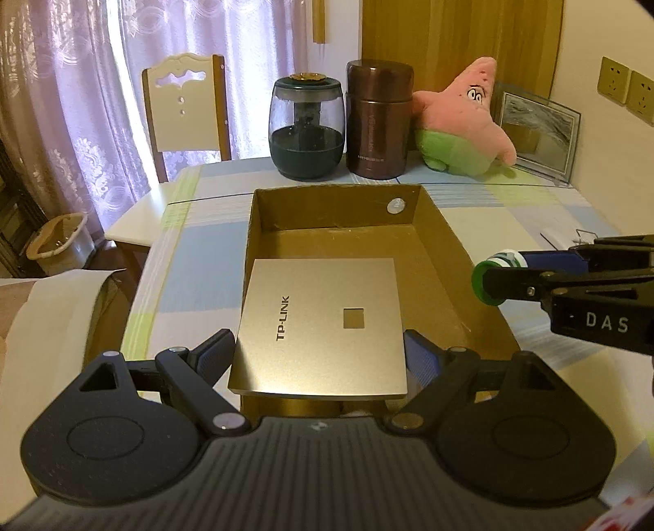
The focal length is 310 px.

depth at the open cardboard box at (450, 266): 0.312 m
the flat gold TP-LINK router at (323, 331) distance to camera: 0.151 m
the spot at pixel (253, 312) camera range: 0.161 m
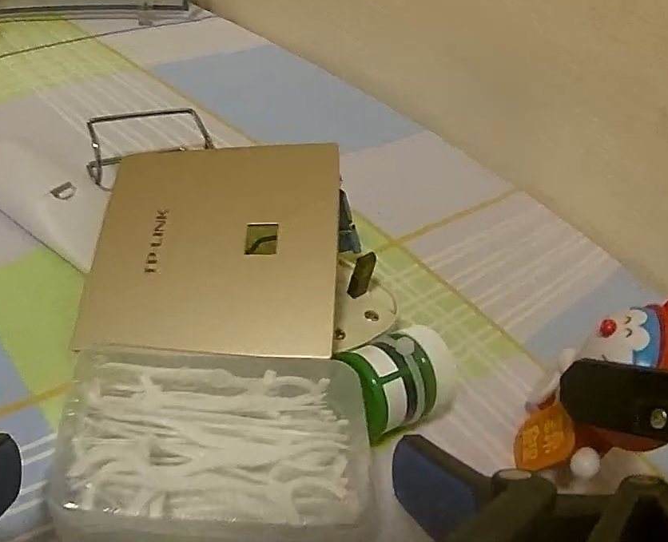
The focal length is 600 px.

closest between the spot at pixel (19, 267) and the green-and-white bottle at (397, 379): the green-and-white bottle at (397, 379)
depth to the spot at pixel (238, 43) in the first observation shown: 1.037 m
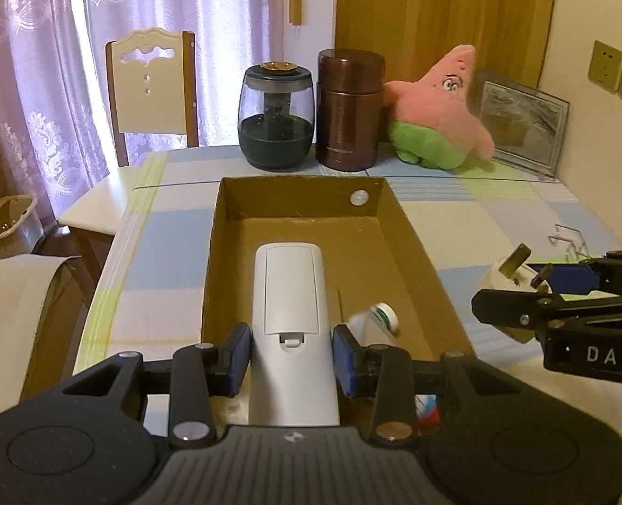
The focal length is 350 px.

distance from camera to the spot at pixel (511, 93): 0.568 m
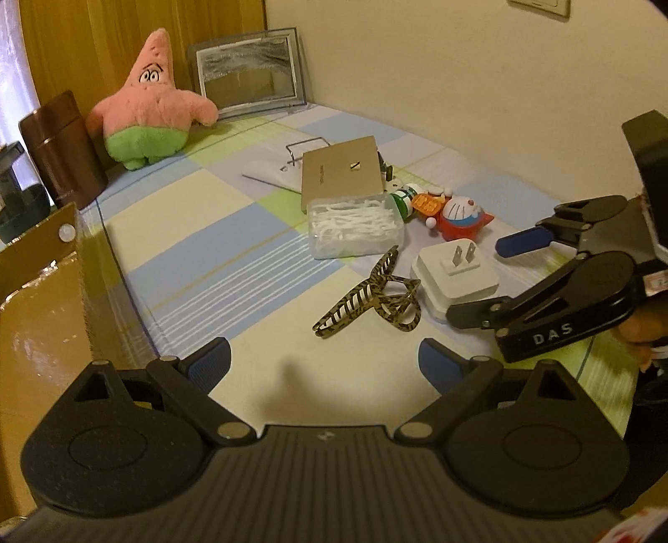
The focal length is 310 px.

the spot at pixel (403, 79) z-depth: 0.423 m
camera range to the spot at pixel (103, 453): 0.043 m
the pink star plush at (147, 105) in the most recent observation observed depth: 0.377 m
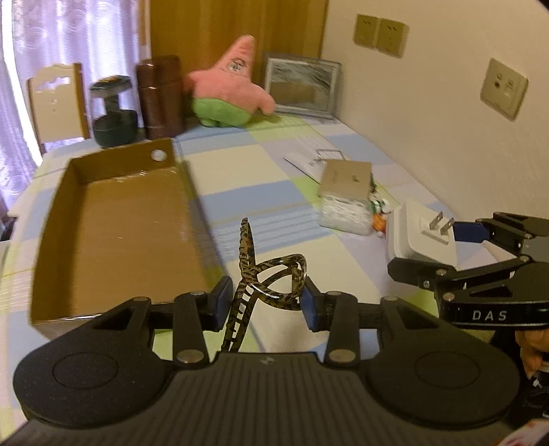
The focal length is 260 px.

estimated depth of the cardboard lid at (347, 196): 0.422 m
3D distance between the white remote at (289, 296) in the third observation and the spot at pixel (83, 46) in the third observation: 1.499 m
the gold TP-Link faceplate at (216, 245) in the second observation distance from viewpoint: 0.201 m
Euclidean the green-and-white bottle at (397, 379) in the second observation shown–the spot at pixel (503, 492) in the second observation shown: 0.087 m
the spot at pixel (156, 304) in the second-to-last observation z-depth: 0.253 m
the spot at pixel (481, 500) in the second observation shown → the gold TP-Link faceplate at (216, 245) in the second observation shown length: 0.131 m
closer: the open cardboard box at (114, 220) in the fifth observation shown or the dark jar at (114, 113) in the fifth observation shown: the open cardboard box
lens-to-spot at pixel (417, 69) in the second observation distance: 0.378 m
